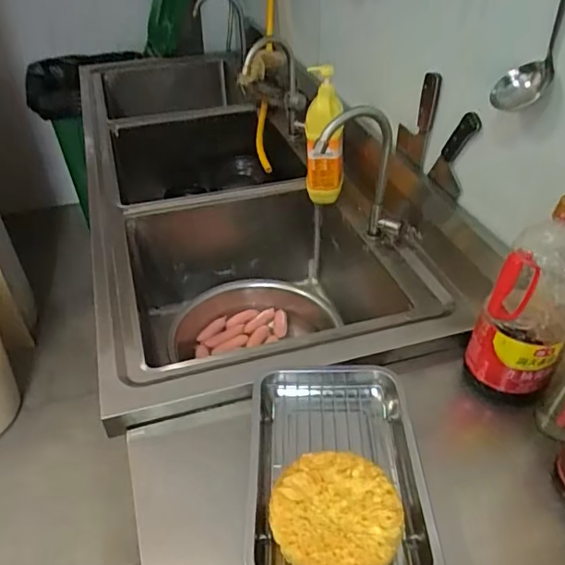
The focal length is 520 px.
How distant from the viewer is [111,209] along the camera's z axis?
3.772 ft

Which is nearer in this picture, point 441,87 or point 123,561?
point 441,87

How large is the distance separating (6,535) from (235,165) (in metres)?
1.277

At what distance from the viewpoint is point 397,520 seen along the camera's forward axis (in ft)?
1.757

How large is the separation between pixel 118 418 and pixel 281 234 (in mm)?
712

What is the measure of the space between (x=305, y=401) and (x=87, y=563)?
93.7cm

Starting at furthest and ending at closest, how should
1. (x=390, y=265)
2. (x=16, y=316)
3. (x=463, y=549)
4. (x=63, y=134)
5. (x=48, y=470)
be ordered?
(x=63, y=134) → (x=16, y=316) → (x=48, y=470) → (x=390, y=265) → (x=463, y=549)

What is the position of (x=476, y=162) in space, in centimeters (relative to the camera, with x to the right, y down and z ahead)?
(32.6, -20.0, 89.2)

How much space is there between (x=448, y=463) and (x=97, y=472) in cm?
104.5

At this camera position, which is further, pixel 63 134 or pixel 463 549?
pixel 63 134

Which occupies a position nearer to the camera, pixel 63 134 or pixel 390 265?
pixel 390 265

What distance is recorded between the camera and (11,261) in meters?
1.839

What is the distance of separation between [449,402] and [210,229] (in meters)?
0.677

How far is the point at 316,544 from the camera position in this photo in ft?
1.686

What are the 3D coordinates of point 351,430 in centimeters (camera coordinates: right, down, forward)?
(9.8, 21.1, 73.2)

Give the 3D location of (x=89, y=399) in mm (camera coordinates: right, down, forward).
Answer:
(-684, 413, 1796)

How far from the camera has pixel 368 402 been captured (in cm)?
73.8

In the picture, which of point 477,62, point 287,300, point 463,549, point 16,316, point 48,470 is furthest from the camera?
point 16,316

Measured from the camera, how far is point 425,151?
105.1 cm

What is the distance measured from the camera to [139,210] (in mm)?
1175

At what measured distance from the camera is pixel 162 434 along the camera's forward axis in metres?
0.729

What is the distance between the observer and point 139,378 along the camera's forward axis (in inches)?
29.70

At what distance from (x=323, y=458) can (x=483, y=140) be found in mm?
578
